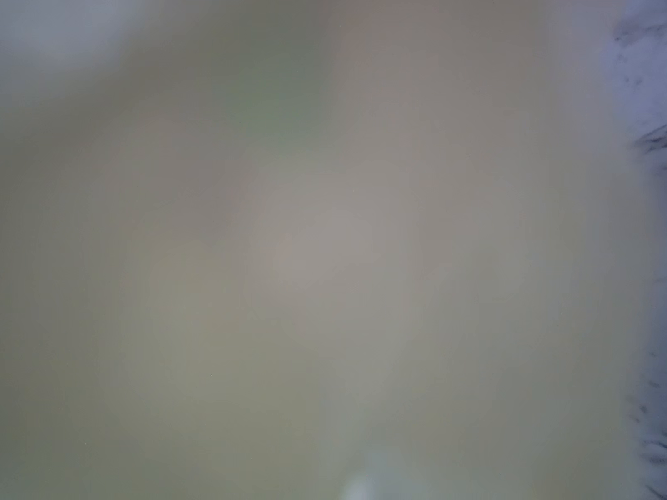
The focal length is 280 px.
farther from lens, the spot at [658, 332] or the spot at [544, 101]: The spot at [544, 101].
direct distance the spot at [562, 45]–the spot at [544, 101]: 0.023 m.
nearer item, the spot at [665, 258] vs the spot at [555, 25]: The spot at [665, 258].
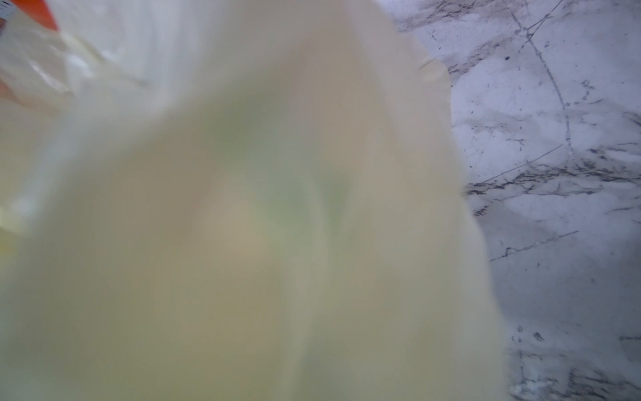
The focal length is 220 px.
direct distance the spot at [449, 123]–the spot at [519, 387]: 0.170 m.
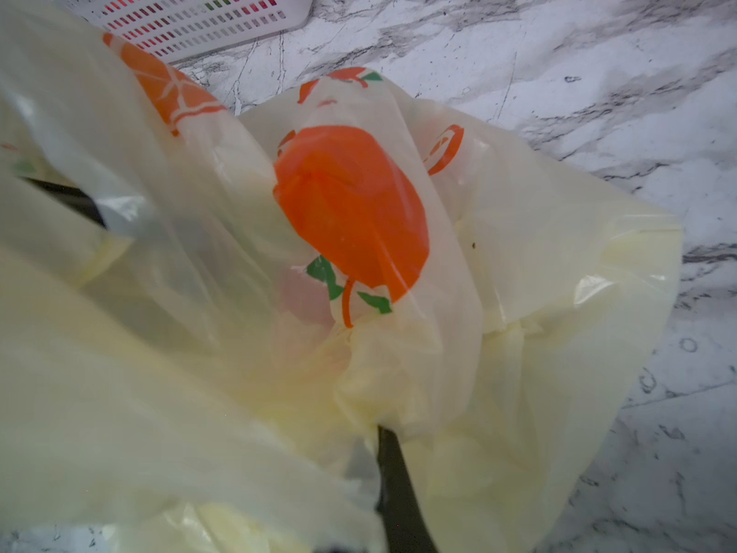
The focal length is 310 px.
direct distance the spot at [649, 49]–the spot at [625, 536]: 0.241 m.
